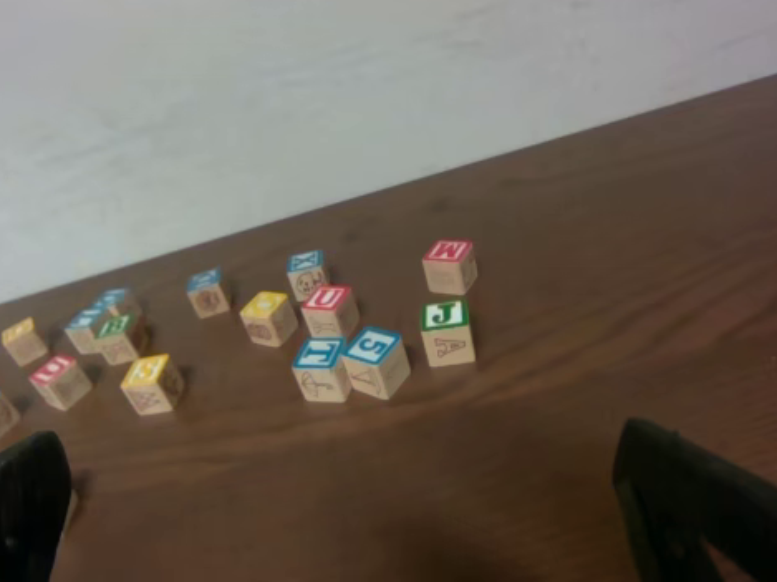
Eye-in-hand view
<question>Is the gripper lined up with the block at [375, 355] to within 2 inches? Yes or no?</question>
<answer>no</answer>
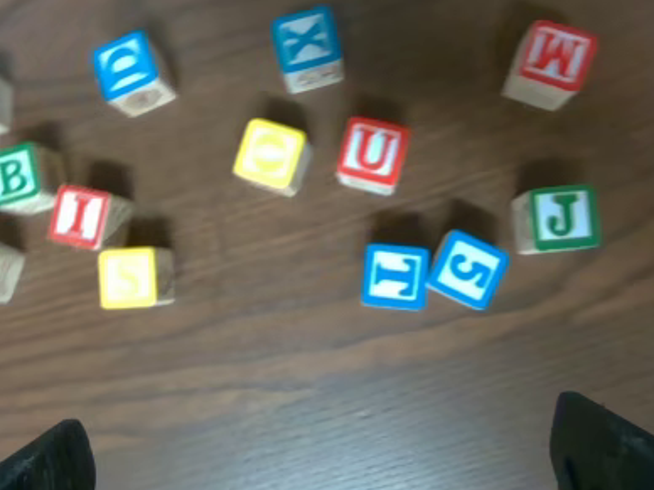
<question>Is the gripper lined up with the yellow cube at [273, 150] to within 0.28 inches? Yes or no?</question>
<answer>no</answer>
